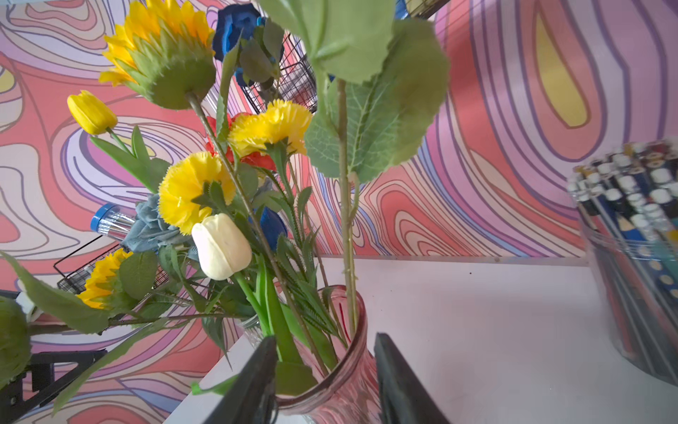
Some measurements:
Input: camera distance: pixel 47,120 less than pixel 209,197?
A. Yes
B. No
Output: B
Input: Depth-wise, pixel 218,189 or pixel 493,229: which comes first?
A. pixel 493,229
B. pixel 218,189
Output: B
Input: In this picture, how far from the camera is pixel 178,282?
A. 27.7 centimeters
B. 43.1 centimeters
Output: A
Input: Pixel 504,234 — depth?
A. 11.2 centimeters
B. 82.0 centimeters
C. 21.7 centimeters
D. 42.2 centimeters
Output: D
Input: Is pixel 173,266 at less than 50 centimeters from the camera?
A. Yes
B. No
Output: A
Input: If you stretched a string from pixel 47,120 straight to pixel 178,282, how long would it be?
A. 62.0 centimeters
B. 41.2 centimeters
C. 140.3 centimeters
D. 93.3 centimeters
Output: A
Input: Pixel 218,189 is how far from pixel 504,234?
A. 46.7 centimeters
B. 98.4 centimeters
C. 32.2 centimeters
D. 67.8 centimeters
Output: A
